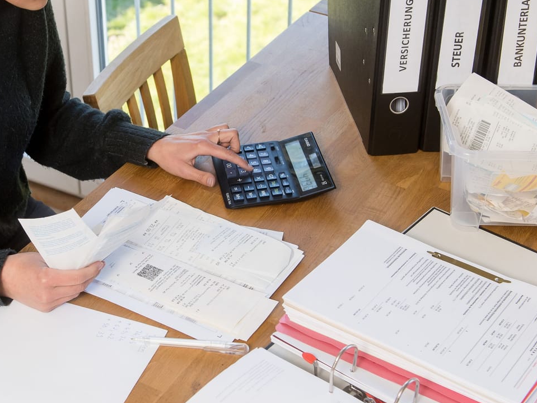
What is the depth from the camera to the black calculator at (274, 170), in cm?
134.4
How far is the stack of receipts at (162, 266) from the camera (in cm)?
117.1
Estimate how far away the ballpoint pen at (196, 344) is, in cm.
106.0
